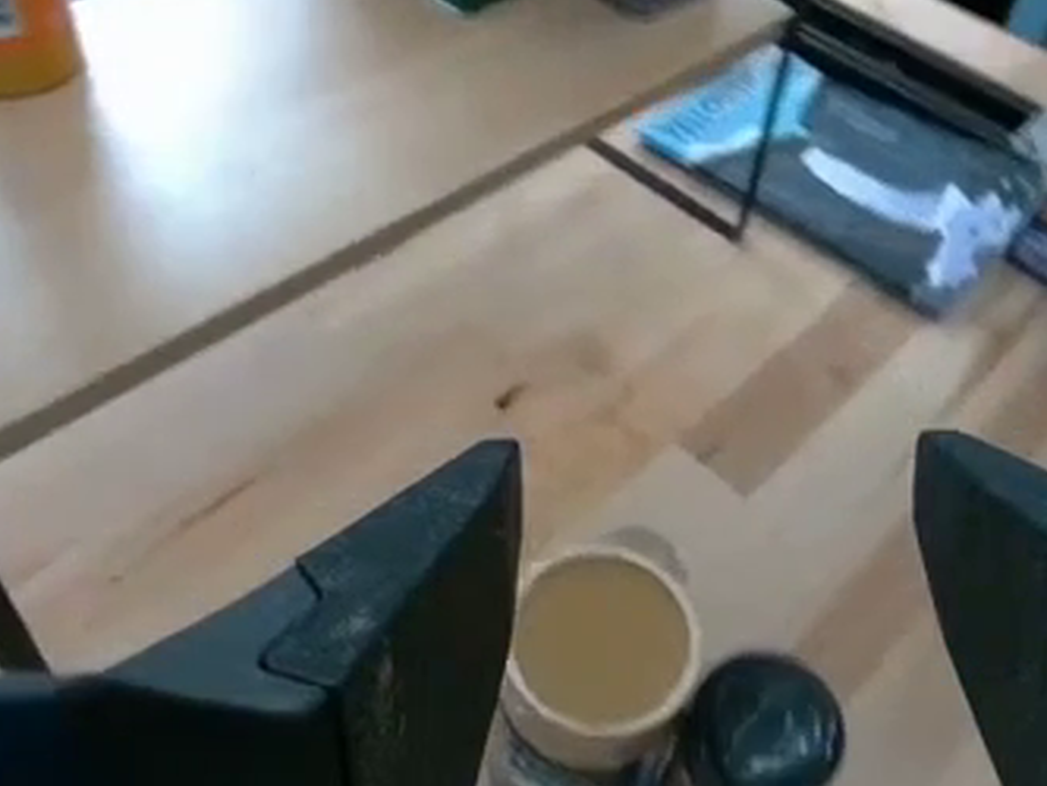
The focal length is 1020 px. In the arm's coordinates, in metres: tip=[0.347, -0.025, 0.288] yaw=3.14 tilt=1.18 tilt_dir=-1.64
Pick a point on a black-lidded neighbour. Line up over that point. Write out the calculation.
Black-lidded neighbour: pixel (771, 727)
Spot straight below the gripper: below the picture
Gap right in the picture ≈ 0.062 m
Gap up in the picture ≈ 0.060 m
Picture right, in the arm's axes = (cos(yaw), sin(yaw)) = (cos(3.14), sin(3.14)) = (-1.000, 0.002)
Picture up, in the arm's axes = (-sin(yaw), cos(yaw)) = (-0.002, -1.000)
Move = gap right * picture right + gap up * picture up = 0.062 * (-1.000, 0.002) + 0.060 * (-0.002, -1.000) = (-0.062, -0.060) m
Goal = tip + move = (0.347, -0.025) + (-0.062, -0.060) = (0.285, -0.085) m
Length of the move = sqrt((-0.062)^2 + (-0.060)^2) = 0.086 m
Lined up before the move (within 0.02 m)? 0.086 >= 0.02, so no
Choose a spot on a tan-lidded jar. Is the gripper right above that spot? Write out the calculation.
Tan-lidded jar: pixel (605, 652)
Spot straight below the gripper: below the picture
Gap right in the picture ≈ 0.015 m
Gap up in the picture ≈ 0.078 m
Picture right, in the arm's axes = (cos(yaw), sin(yaw)) = (cos(3.14), sin(3.14)) = (-1.000, 0.002)
Picture up, in the arm's axes = (-sin(yaw), cos(yaw)) = (-0.002, -1.000)
Move = gap right * picture right + gap up * picture up = 0.015 * (-1.000, 0.002) + 0.078 * (-0.002, -1.000) = (-0.015, -0.078) m
Goal = tip + move = (0.347, -0.025) + (-0.015, -0.078) = (0.332, -0.103) m
Length of the move = sqrt((-0.015)^2 + (-0.078)^2) = 0.079 m
Lined up (within 0.02 m)? 0.079 >= 0.02, so no
